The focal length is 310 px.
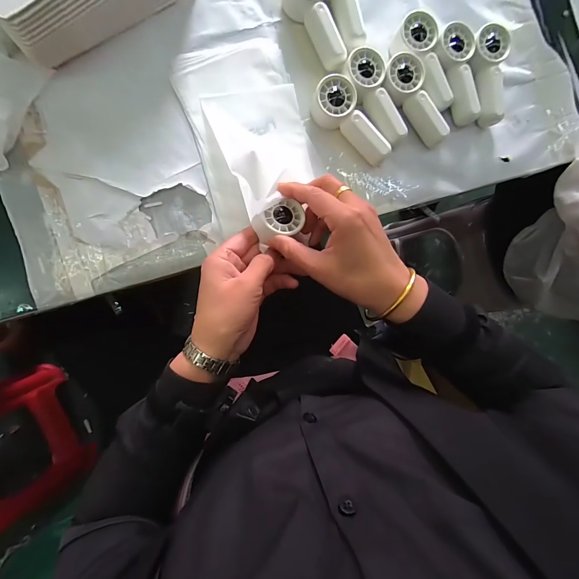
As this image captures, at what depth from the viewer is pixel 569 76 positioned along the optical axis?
42.8cm

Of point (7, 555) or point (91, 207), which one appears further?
point (7, 555)

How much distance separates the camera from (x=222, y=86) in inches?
14.09

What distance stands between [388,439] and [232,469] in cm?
11.4

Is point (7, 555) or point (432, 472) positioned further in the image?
point (7, 555)

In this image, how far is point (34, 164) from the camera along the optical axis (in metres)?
0.332

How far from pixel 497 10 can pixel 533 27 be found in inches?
2.28

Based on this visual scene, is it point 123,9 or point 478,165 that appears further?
point 478,165

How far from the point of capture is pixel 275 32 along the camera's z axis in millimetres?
369

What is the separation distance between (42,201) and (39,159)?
0.046 meters

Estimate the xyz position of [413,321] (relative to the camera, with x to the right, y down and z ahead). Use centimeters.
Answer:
(12.8, 3.3, 31.8)

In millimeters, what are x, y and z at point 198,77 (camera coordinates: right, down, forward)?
(-104, -243, 353)

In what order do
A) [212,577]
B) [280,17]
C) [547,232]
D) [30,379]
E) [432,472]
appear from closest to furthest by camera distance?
1. [212,577]
2. [432,472]
3. [280,17]
4. [547,232]
5. [30,379]

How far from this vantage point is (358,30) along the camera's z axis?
355 millimetres

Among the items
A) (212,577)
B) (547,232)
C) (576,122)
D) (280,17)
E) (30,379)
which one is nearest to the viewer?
(212,577)

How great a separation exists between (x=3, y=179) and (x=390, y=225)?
108.4cm

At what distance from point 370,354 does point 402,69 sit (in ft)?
1.096

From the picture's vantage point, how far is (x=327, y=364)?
396 millimetres

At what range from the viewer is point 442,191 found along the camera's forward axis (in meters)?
0.400

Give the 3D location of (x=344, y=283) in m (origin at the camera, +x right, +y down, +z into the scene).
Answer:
(0.050, -0.005, 0.278)

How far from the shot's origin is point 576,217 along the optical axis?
42.4 cm

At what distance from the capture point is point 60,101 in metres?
0.335

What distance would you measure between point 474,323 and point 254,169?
10.60 inches
